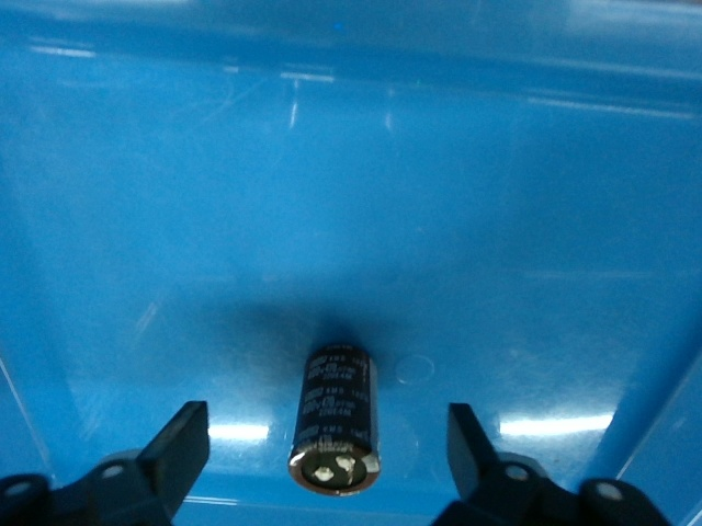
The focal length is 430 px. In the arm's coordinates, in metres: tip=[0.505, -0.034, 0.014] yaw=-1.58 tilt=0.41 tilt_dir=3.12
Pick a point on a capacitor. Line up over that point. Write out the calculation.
Capacitor: at (335, 421)
Spot straight below the gripper: (327, 428)
Offset right in the picture ≈ 0.004 m
Offset up in the picture ≈ 0.024 m
Picture right, in the arm's axes = (cos(yaw), sin(yaw)) = (cos(-1.58), sin(-1.58)) = (-0.009, -1.000)
Picture up, in the arm's axes = (-sin(yaw), cos(yaw)) = (1.000, -0.009)
Move = offset right × picture right + offset up × picture up = 0.004 × (-0.009, -1.000) + 0.024 × (1.000, -0.009) = (0.024, -0.004) m
Target = tip + move = (0.505, -0.034) + (0.024, -0.004) = (0.529, -0.038) m
Distance to move = √(0.024² + (-0.004)²) = 0.024 m
Lined up before the move (within 0.02 m)? 0.024 ≥ 0.02, so no
